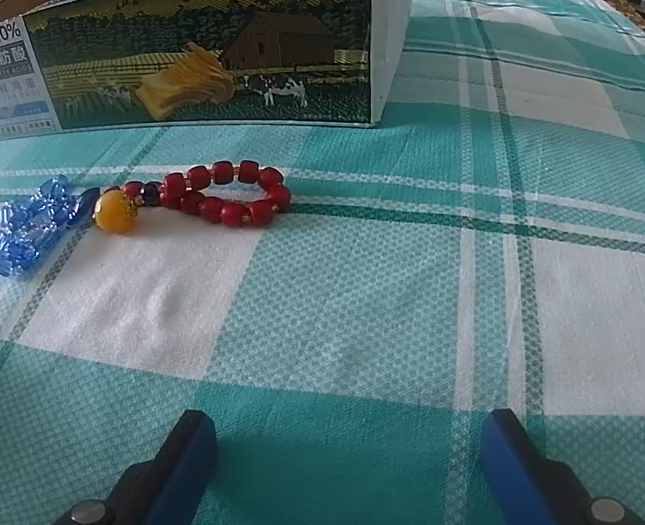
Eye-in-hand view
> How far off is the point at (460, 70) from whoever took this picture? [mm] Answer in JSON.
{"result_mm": 272}
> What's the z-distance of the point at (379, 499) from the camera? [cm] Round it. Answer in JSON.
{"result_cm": 11}
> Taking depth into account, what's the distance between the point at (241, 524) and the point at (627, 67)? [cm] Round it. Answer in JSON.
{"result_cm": 40}
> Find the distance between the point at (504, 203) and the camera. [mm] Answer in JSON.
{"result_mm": 182}
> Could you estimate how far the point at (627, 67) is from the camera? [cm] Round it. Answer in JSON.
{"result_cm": 30}
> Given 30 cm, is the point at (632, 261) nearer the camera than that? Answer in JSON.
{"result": true}
